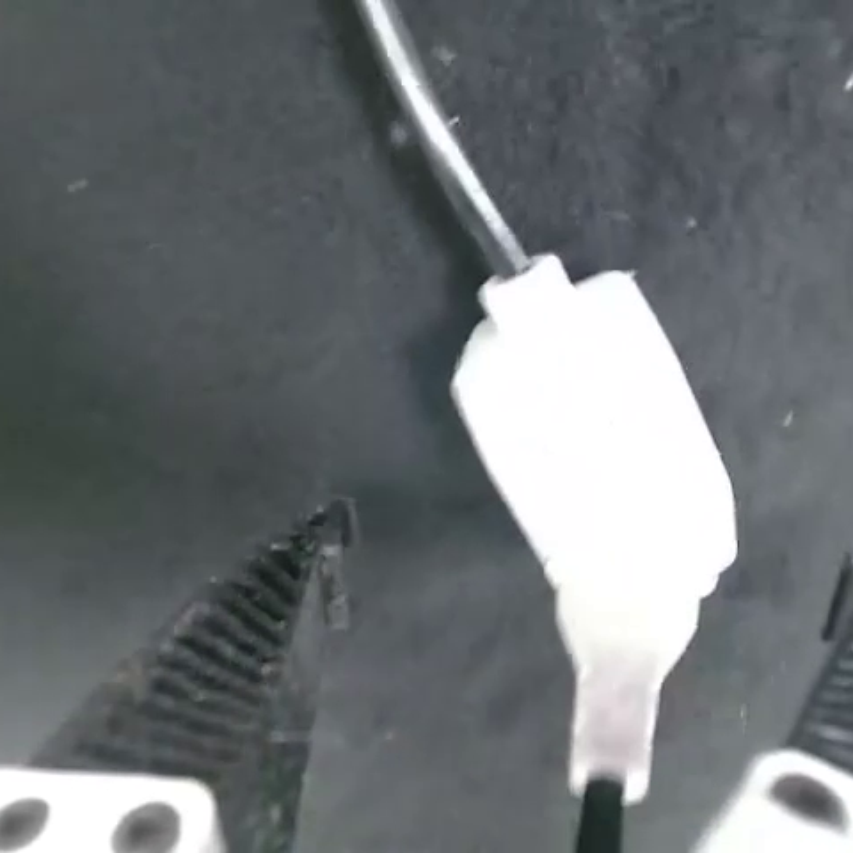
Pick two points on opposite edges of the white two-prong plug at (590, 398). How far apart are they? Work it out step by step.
Actual size ≈ 3.5 cm
Opposite edges: (469, 431), (683, 373)
Apparent size = sqrt((683 - 469)^2 + (431 - 373)^2) = 222 px
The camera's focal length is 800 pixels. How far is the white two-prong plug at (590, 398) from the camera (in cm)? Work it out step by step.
Distance from the camera = focal length * actual size / apparent size = 800 * 3.5 / 222 = 12.6 cm
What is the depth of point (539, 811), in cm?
19.9
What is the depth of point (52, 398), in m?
0.149
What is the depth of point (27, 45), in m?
0.120
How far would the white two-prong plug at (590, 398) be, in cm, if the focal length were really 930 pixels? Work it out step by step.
Distance from the camera = focal length * actual size / apparent size = 930 * 3.5 / 222 = 14.7 cm
